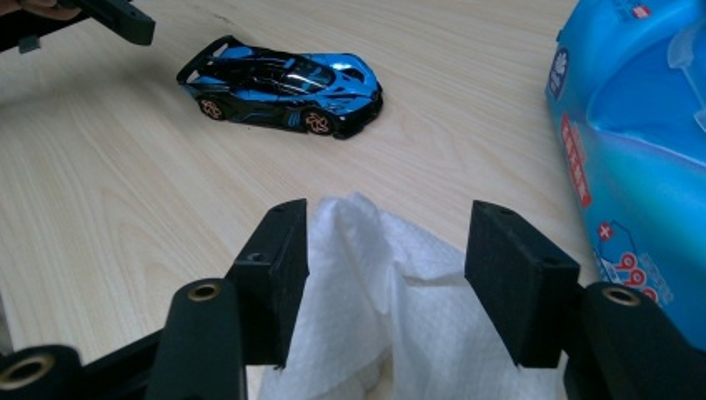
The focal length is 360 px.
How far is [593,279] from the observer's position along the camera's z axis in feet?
0.53

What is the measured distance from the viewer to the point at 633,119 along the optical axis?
0.473 feet

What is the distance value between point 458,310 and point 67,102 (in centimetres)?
38.3

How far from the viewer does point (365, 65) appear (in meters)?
0.26

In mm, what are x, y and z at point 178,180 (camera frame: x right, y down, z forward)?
(-116, -13, 241)

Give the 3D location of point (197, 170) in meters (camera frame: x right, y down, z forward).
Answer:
(-0.105, -0.020, 0.244)

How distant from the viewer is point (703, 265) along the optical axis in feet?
0.35

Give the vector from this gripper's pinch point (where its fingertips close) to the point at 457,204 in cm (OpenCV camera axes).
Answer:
(4.8, -0.4, 8.5)

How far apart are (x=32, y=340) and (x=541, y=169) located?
0.922 ft

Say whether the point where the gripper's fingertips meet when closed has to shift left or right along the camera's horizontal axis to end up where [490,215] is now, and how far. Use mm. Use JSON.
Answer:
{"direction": "right", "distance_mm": 25}

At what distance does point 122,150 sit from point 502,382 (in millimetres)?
286

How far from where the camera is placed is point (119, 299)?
7.37 inches

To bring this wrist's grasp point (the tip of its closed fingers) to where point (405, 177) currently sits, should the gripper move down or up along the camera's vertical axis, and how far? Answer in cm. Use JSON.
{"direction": "up", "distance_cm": 2.0}

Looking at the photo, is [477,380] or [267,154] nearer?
[477,380]

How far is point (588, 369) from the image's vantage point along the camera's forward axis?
0.204ft

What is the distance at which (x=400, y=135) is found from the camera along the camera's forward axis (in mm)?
240

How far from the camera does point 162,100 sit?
31.0 cm

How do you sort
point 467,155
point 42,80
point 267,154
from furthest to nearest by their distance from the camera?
point 42,80, point 267,154, point 467,155

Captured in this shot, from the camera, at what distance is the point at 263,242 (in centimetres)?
7.8

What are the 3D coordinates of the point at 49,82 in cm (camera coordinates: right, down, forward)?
(-30.8, -11.9, 36.5)

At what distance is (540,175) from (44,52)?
1.763 feet

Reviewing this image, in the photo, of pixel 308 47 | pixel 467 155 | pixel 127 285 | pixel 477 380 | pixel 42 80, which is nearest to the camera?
pixel 477 380

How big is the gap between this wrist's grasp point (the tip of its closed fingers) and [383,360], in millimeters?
72

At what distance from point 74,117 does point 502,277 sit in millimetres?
371

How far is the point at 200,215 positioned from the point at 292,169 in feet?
0.20

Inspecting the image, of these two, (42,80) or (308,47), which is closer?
(308,47)

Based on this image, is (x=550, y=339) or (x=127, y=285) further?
(x=127, y=285)
